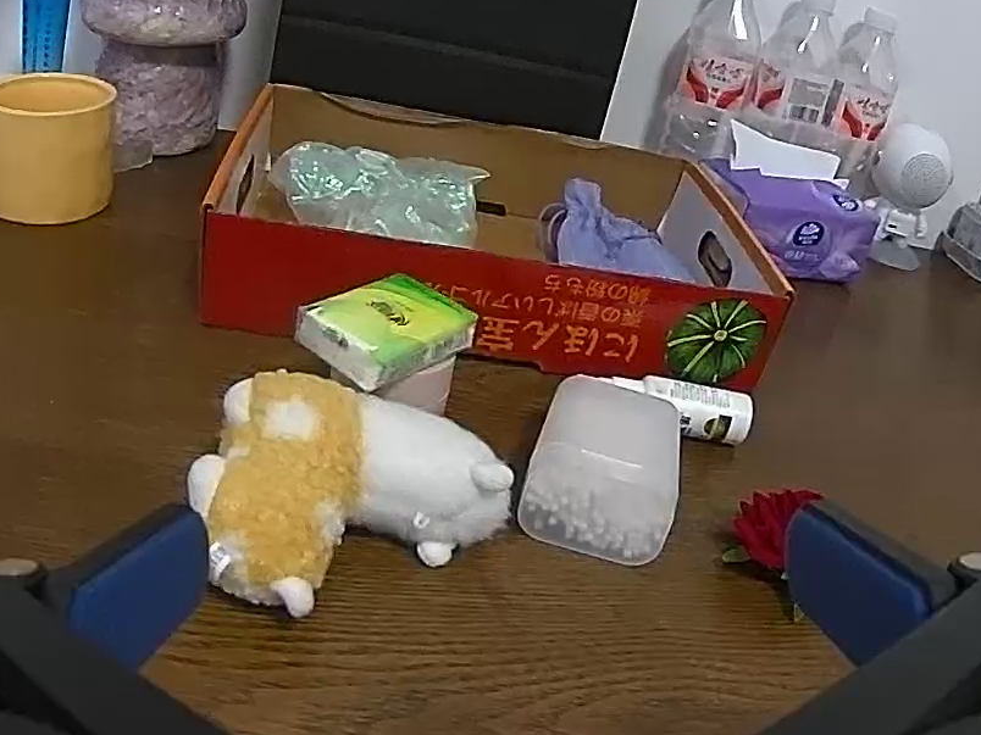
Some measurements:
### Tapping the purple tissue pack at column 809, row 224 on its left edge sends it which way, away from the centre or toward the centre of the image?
Away from the centre.

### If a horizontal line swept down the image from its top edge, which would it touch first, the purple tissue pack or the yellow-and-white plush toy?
The purple tissue pack.

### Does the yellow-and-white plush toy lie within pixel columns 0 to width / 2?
Yes.

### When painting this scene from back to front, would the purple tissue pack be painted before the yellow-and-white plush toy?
Yes.

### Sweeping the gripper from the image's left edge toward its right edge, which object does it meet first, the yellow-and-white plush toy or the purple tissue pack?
The yellow-and-white plush toy.

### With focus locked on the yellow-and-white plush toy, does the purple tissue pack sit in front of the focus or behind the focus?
Behind the focus.

